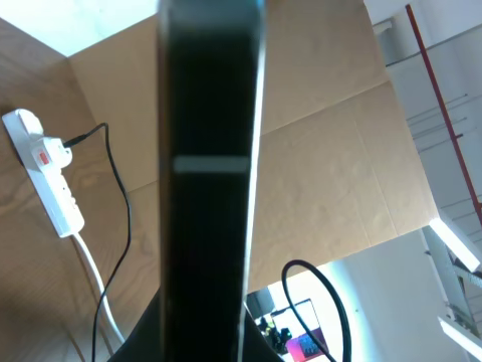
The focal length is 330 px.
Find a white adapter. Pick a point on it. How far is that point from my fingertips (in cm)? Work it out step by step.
Where the fingertips would meet: at (195, 296), depth ≈ 9.5 cm
White adapter: at (45, 155), depth ≈ 47.4 cm
Forward = object depth - fingertip depth = 47.4 - 9.5 = 37.9 cm
Right of the fingertips ≈ -22.2 cm
Down from the fingertips ≈ -7.1 cm
Total distance = √(forward² + right² + down²) = √(37.9² + (-22.2)² + (-7.1)²) = 44.5 cm
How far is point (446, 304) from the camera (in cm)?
332.3
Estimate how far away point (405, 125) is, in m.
0.849
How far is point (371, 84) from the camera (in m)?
0.842
